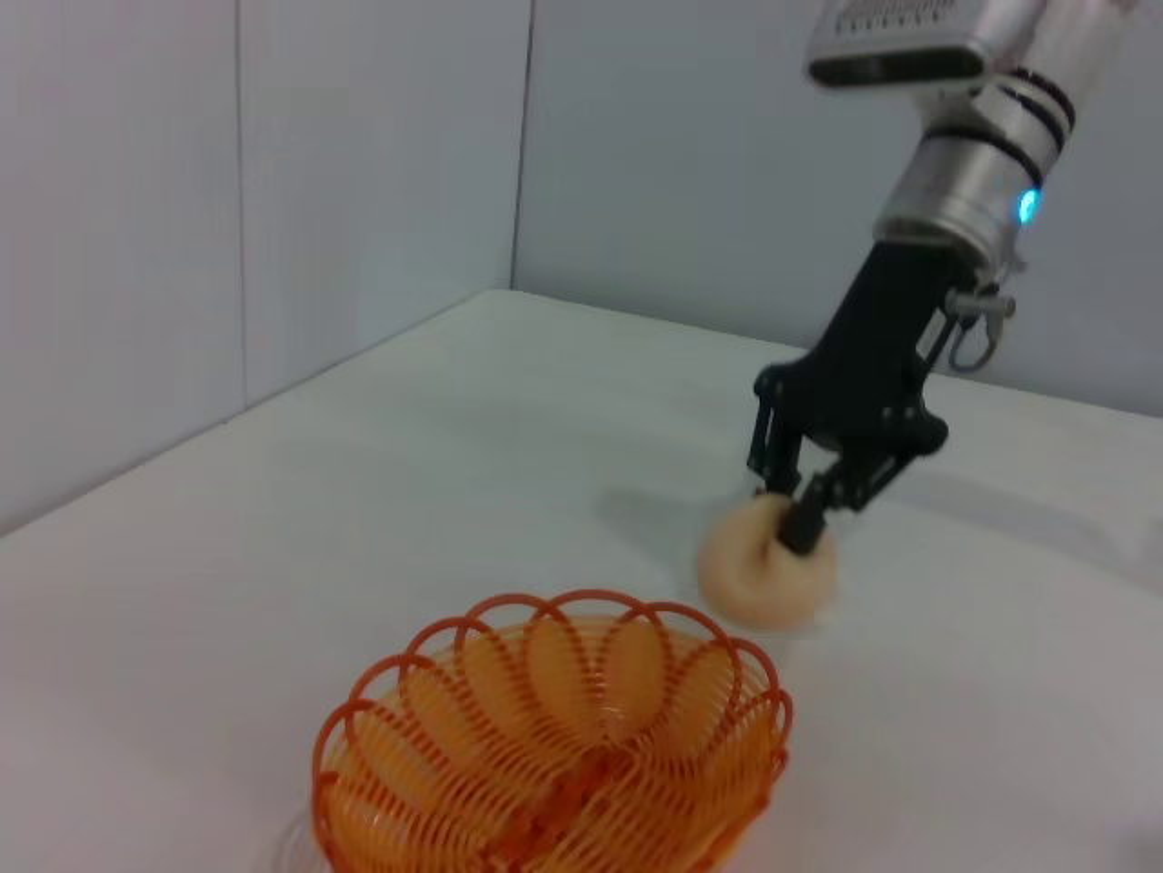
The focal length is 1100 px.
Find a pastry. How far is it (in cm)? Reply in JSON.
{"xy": [764, 573], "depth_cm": 47.5}
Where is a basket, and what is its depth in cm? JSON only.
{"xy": [555, 746], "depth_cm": 39.1}
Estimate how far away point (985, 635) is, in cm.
53.2
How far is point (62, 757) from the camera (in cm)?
38.7
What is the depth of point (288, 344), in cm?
69.2
